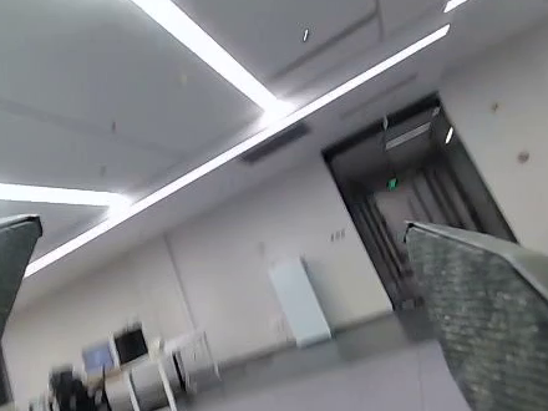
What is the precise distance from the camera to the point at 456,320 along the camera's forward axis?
79 millimetres

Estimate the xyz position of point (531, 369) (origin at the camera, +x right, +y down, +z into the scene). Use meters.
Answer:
(0.038, 0.024, 0.062)

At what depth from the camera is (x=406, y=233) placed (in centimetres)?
9.9

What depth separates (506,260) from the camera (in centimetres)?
6.7

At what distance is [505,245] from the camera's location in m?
0.071

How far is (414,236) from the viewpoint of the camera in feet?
0.310

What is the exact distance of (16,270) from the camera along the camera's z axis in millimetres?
78

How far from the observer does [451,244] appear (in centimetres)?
8.0

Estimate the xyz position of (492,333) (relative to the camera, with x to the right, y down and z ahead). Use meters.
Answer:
(0.037, 0.022, 0.070)

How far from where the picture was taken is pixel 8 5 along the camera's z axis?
5.595 feet

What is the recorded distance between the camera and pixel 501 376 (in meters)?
0.068

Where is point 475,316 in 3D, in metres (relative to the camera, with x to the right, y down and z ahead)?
(0.036, 0.020, 0.074)
